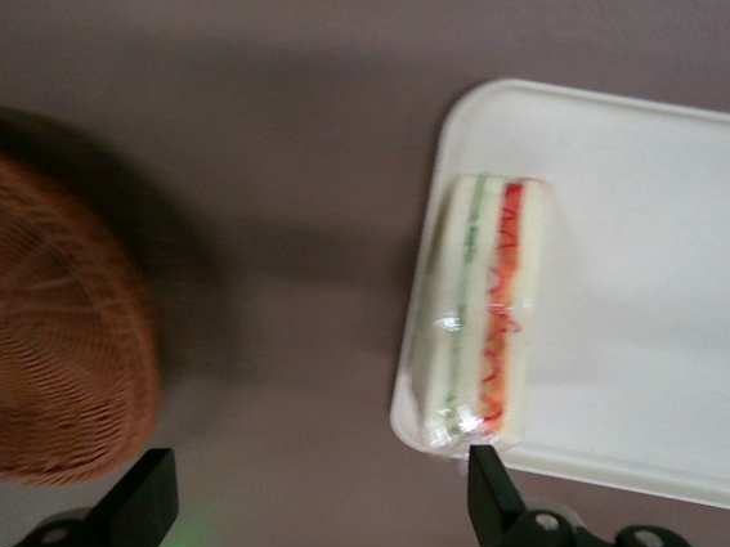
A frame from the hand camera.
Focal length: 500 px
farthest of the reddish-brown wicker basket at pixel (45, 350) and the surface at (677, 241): the reddish-brown wicker basket at pixel (45, 350)
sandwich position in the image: (486, 314)
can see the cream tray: yes
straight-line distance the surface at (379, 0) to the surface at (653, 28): 5.3 inches
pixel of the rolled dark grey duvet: no rolled dark grey duvet visible
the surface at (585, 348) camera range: 12.7 inches
